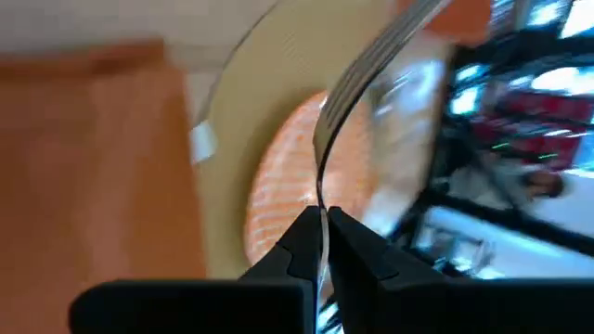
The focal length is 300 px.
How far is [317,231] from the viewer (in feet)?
0.272

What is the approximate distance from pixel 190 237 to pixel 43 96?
118 millimetres

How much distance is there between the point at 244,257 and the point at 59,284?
5.50 inches

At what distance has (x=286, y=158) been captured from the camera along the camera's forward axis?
0.257m

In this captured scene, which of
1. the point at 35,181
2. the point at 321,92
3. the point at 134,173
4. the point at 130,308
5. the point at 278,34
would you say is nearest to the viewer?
the point at 130,308

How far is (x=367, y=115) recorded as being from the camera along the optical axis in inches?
14.13

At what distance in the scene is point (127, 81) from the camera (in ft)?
0.486

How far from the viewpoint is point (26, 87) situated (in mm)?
123

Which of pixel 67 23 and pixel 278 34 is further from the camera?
pixel 278 34

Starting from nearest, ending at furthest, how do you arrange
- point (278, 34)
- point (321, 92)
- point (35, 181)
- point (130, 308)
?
1. point (130, 308)
2. point (35, 181)
3. point (278, 34)
4. point (321, 92)

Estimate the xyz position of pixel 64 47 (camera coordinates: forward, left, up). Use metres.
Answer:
(0.133, 0.105, 0.055)

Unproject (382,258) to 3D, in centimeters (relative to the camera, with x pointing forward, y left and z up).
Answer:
(6.8, -1.9, -2.0)

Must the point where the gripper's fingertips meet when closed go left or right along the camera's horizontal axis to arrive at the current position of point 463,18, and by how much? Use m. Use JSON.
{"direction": "right", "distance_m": 0.188}

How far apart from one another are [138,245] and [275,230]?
0.124 meters

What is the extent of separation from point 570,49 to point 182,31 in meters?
0.710

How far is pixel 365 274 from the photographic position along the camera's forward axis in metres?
0.064

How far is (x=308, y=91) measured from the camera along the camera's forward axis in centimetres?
27.3

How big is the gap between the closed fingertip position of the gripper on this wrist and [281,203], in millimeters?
166

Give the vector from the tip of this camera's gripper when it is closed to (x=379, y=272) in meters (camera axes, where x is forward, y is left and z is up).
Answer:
(-0.048, -0.006, -0.002)

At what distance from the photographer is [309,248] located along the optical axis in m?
0.072

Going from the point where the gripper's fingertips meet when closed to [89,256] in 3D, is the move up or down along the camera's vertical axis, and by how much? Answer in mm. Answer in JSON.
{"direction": "down", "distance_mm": 27}

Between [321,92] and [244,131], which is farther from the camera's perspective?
[321,92]

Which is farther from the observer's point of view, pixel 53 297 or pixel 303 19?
pixel 303 19

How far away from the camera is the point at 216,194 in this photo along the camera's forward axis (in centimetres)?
22.6

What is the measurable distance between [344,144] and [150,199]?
21.9 cm

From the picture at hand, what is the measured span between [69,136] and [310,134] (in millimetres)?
182

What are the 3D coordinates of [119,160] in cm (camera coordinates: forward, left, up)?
(15.5, 9.3, 0.5)
